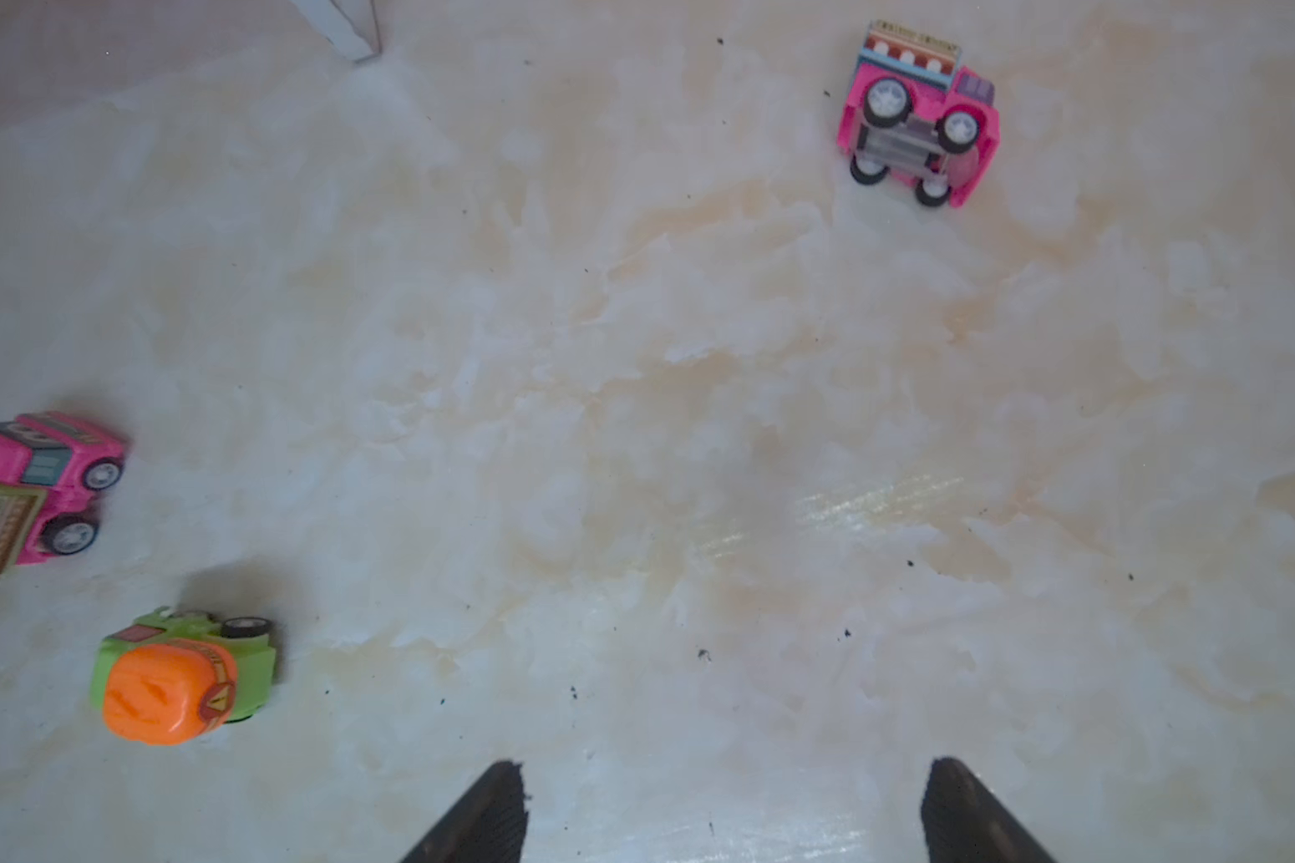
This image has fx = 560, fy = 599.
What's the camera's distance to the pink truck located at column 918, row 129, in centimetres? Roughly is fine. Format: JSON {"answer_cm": 17}
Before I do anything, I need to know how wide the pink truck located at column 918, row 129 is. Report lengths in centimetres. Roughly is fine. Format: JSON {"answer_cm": 5}
